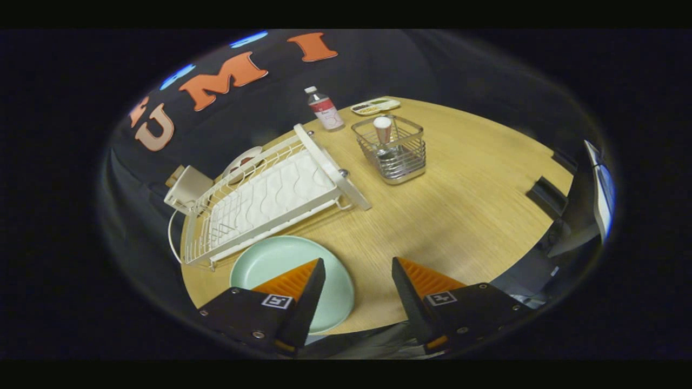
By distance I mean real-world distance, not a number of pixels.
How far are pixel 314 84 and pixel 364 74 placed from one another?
0.725ft

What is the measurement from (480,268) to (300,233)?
0.268 meters

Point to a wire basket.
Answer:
[392,151]

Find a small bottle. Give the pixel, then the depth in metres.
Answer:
[324,111], 0.419 metres

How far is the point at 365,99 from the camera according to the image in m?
0.679

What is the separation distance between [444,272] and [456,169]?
0.684ft

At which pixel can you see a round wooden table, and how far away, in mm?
[459, 216], 214 mm

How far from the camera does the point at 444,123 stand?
392 mm

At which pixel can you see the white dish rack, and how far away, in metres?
(270,200), 0.353 metres

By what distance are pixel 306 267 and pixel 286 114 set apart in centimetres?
72.7

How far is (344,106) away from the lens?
681 millimetres

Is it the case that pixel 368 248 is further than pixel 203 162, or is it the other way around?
pixel 203 162

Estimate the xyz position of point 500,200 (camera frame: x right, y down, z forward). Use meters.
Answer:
(0.236, -0.003, 0.205)

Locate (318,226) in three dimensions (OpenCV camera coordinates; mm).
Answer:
(-51, 46, 275)

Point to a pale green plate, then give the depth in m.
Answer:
[270, 259], 0.245 m

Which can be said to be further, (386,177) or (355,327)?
(386,177)

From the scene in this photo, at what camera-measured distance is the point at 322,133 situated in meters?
0.530

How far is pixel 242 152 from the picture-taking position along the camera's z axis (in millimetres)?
670

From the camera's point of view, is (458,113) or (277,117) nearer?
(458,113)

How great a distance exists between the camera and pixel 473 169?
0.264m

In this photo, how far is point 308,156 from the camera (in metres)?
0.412

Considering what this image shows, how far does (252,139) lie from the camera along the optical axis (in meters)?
0.644
